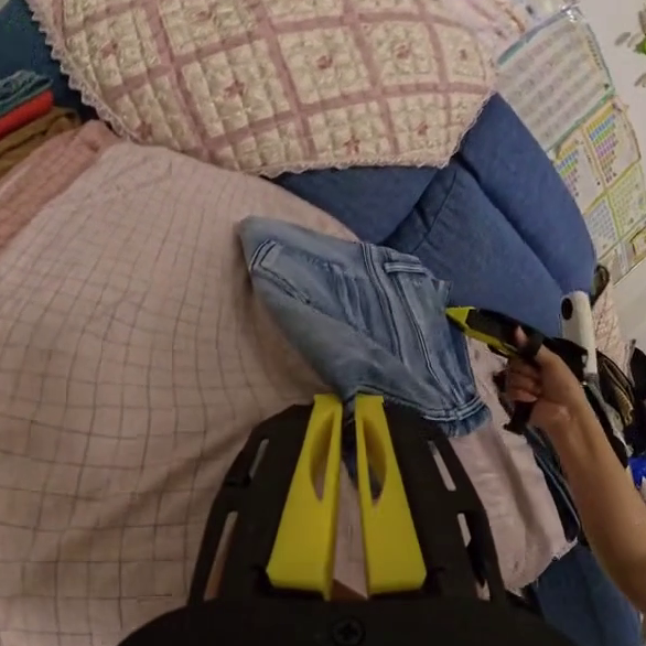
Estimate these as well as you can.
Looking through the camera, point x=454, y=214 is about 26 in away.
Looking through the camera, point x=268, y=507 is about 3 in away.
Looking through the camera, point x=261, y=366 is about 10 in away.
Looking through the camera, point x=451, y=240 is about 27 in away.
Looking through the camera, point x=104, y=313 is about 8 in away.
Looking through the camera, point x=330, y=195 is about 22 in away.
